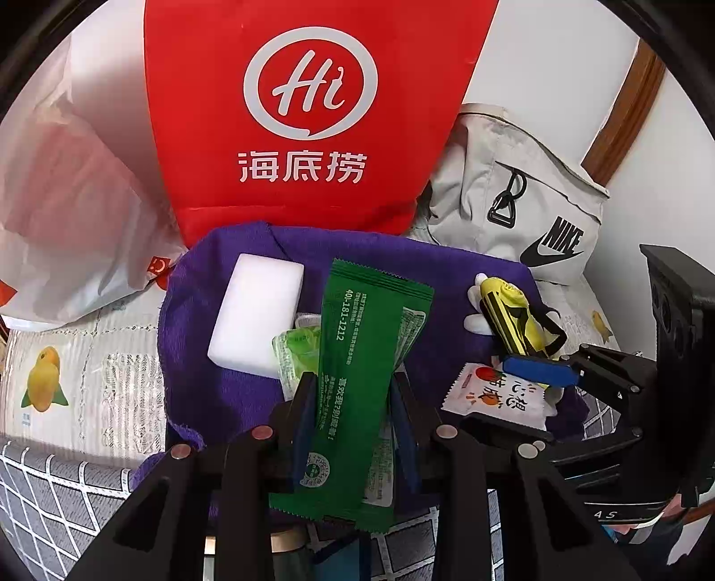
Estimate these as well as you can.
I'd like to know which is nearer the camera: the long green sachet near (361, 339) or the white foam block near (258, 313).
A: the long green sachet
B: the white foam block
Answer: A
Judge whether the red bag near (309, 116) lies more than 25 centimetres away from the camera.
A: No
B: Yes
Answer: A
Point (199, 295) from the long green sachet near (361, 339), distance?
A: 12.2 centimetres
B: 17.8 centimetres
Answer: A
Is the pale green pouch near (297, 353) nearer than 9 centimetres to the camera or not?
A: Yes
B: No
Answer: B
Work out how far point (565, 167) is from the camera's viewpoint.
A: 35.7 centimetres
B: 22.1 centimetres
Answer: B
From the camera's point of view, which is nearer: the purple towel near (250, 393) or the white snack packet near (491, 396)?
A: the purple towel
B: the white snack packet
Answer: B
